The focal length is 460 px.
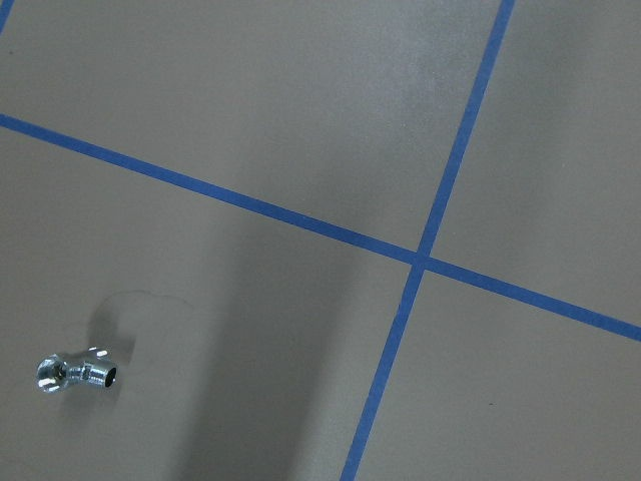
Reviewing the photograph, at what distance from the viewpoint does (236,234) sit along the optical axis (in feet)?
1.208

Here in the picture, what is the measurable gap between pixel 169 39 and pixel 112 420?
312mm

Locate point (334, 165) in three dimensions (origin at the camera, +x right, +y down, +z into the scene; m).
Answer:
(0.011, -0.058, 0.366)

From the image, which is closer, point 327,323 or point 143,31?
point 327,323

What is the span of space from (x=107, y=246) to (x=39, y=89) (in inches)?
5.78

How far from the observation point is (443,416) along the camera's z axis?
0.348 meters

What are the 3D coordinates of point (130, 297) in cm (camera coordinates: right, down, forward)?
(-15.2, 4.7, 37.1)

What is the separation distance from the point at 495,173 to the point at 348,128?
11.9 cm

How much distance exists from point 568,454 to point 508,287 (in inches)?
5.10

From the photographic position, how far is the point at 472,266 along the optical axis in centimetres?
35.4

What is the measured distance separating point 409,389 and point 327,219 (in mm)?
144

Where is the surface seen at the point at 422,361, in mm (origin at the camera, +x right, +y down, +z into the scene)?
(77, 93, 352)

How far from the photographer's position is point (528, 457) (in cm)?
34.2

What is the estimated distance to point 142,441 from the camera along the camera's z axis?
1.190ft

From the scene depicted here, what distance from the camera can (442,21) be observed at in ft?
1.204

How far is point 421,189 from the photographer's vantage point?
36.0 cm

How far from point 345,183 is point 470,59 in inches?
5.47

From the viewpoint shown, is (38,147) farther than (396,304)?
Yes

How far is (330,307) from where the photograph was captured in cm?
35.9

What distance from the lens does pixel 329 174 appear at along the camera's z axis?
366 millimetres
